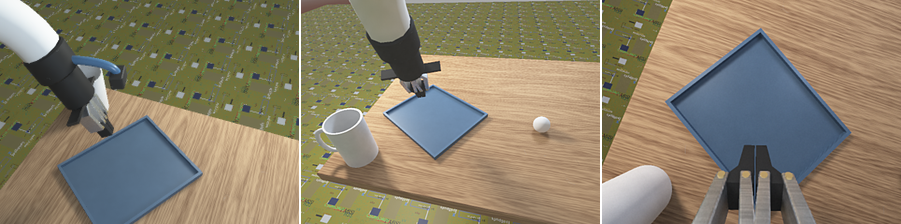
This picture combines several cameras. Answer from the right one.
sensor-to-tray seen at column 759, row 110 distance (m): 0.227
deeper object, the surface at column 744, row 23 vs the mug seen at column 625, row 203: surface at column 744, row 23
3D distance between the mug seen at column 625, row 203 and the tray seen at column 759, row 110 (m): 0.192
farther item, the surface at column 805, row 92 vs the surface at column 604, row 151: surface at column 604, row 151
